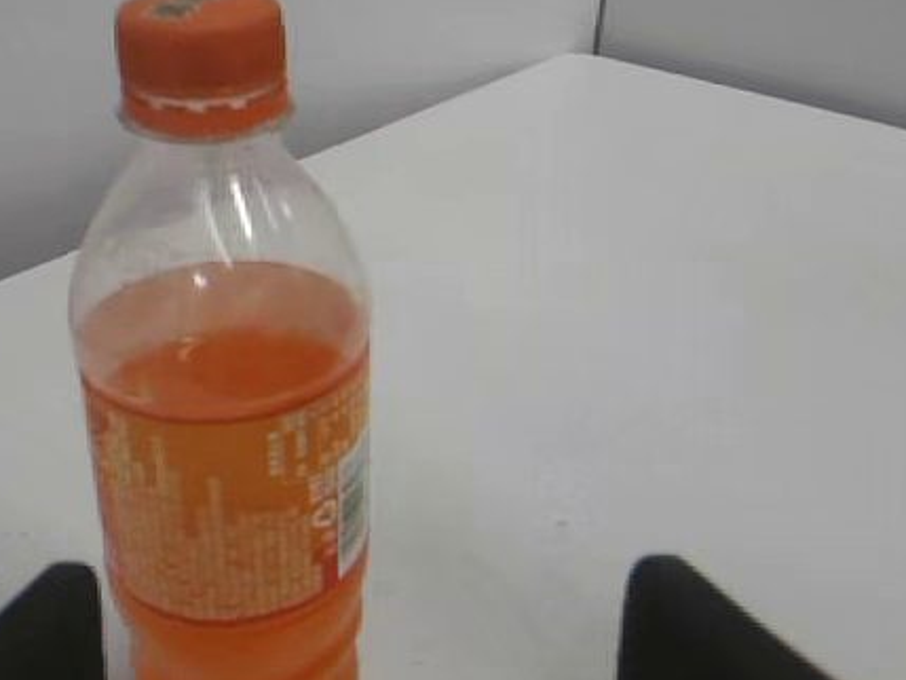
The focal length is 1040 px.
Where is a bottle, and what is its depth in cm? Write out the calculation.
Position in the image: (218, 290)
Edge pixels: (89, 427), (366, 427)
Span in pixels = 366 - 89 = 277 px
True span ≈ 5.4 cm
Distance from the camera = focal length × true span / span in pixels = 1040 × 5.4 / 277 = 20.3 cm
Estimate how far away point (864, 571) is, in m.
0.365
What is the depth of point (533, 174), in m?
0.658
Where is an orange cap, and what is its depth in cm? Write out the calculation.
Position in the image: (199, 51)
Edge pixels: (121, 70), (283, 55)
Span in pixels = √((283 - 121)² + (70 - 55)²) = 163 px
True span ≈ 2.7 cm
Distance from the camera = focal length × true span / span in pixels = 1040 × 2.7 / 163 = 17.2 cm
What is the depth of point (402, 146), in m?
0.703
